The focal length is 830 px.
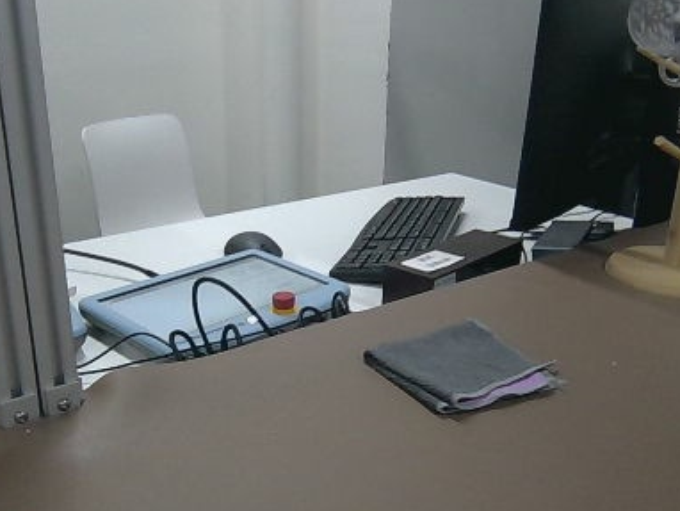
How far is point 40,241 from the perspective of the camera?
1.903ft

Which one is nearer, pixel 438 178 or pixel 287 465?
pixel 287 465

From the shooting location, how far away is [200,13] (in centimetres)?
272.2

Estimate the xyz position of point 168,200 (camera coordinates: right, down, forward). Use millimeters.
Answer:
(-477, -152, 2302)

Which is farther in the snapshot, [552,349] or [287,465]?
[552,349]

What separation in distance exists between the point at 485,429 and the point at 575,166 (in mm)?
561

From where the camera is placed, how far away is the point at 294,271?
115.0cm

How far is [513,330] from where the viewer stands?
0.801 m

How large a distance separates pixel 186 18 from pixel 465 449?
7.736 feet

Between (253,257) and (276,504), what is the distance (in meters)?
0.698

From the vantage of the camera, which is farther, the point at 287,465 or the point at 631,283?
the point at 631,283

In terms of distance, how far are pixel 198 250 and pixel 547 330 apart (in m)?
0.671

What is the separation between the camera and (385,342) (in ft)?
2.423

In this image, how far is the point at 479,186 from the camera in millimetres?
1717

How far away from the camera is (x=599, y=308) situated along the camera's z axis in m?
0.861

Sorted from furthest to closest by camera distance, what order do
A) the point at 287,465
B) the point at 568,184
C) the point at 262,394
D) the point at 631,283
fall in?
the point at 568,184 → the point at 631,283 → the point at 262,394 → the point at 287,465

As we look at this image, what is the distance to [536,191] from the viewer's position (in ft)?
3.331

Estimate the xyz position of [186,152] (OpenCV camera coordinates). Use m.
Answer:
(-0.427, -0.285, 2.308)

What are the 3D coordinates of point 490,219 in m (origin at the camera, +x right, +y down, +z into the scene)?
(0.265, -0.062, 1.472)

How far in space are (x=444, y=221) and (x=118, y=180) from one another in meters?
1.110

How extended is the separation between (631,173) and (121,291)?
74.5 cm

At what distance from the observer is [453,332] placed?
76.6cm

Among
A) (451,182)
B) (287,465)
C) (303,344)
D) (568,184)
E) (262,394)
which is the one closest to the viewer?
(287,465)
